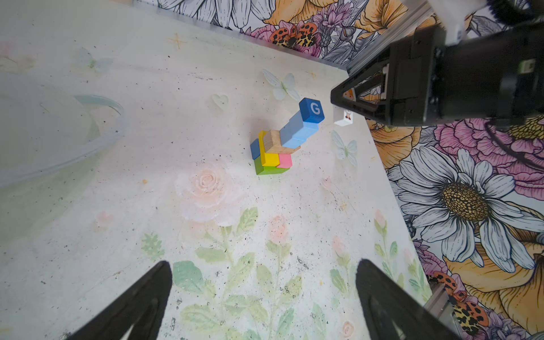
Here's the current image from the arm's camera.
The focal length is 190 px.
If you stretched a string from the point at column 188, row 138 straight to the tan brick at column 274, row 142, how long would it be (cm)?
It comes to 14.4 centimetres.

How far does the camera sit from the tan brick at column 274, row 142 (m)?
It's 0.316 metres away.

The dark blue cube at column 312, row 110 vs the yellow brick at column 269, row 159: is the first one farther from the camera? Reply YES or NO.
NO

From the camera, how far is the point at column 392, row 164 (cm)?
Maybe 66.6 centimetres.

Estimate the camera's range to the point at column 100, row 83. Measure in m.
Roughly 0.283 metres from the viewpoint.

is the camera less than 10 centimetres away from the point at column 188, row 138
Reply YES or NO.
NO

